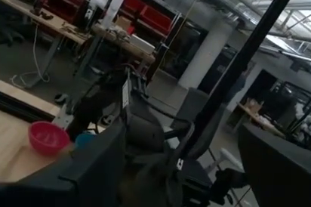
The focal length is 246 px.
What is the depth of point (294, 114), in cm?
467.2
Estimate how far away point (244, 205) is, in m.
2.931
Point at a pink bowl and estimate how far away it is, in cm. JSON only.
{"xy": [48, 137], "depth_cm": 71.7}
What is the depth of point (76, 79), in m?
3.575
